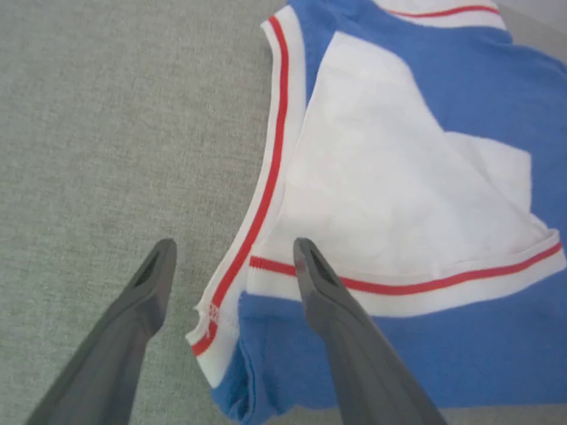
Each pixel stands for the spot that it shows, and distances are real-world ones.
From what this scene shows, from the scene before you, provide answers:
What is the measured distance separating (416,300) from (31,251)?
0.552 feet

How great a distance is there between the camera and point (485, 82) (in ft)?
0.694

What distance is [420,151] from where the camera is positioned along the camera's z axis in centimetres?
15.8

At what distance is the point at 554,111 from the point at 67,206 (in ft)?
1.030

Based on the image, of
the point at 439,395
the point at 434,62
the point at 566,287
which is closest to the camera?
the point at 439,395

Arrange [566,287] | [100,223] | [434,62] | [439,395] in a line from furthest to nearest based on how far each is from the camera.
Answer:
[434,62], [566,287], [439,395], [100,223]

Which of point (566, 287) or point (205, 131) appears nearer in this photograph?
point (205, 131)

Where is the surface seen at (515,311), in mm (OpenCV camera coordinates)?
(115, 50, 158)

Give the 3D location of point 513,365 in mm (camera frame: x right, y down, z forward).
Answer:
(111, 74, 152)

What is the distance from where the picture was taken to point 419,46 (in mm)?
203

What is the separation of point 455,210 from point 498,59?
0.153 meters

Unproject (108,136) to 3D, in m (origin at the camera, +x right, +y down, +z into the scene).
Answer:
(-0.081, -0.036, 0.125)

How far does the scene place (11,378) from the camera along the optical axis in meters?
0.097

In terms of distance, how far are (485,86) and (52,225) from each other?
0.887ft

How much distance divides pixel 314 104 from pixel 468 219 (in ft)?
0.315

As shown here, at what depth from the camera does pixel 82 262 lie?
0.111m

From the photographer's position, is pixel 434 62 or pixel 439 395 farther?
pixel 434 62

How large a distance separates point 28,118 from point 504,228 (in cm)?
23.5

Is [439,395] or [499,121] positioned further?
[499,121]

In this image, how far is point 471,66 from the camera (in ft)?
0.701

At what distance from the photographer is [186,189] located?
0.425 ft

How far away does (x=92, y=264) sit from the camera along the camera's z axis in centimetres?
11.2

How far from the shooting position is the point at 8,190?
10.9 cm
